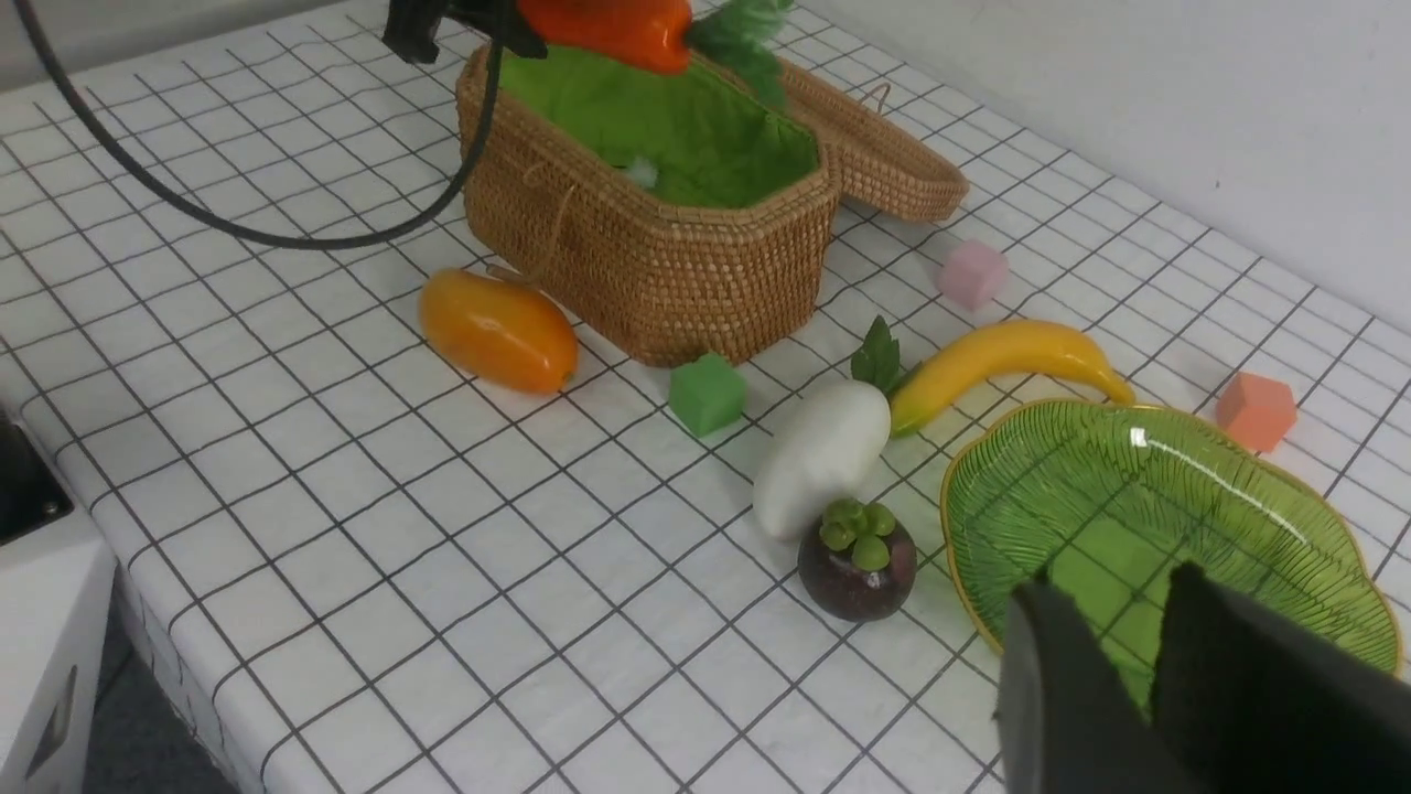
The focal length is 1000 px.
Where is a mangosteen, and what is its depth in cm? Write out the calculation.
Pixel: (860, 547)
Edges: (816, 527), (905, 599)
Span in the image = √((905 - 816)² + (599 - 527)²) = 114 px
Real span ≈ 6.2 cm
Depth = focal length · real span / span in the image = 1000 · 6.2 / 114 = 54.4 cm
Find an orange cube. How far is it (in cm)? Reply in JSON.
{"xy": [1257, 409], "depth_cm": 66.8}
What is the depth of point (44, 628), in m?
0.53
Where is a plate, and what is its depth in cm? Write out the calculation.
Pixel: (1105, 492)
Edges: (953, 573), (1342, 520)
Span in the image = √((1342 - 953)² + (573 - 520)²) = 393 px
Real span ≈ 24.5 cm
Depth = focal length · real span / span in the image = 1000 · 24.5 / 393 = 62.3 cm
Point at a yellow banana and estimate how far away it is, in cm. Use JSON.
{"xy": [1021, 345], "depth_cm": 69.8}
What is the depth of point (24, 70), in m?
0.87
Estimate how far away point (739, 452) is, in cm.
64.0
